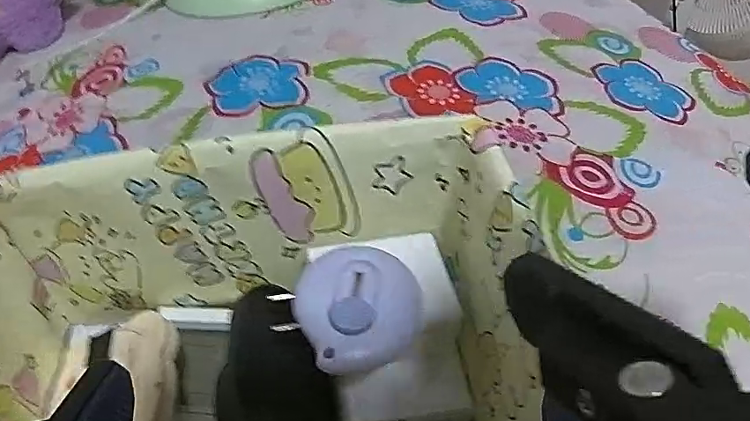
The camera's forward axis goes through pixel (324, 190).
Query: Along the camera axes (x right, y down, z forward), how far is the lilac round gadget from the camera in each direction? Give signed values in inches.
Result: 0.3, 1.0, 6.2
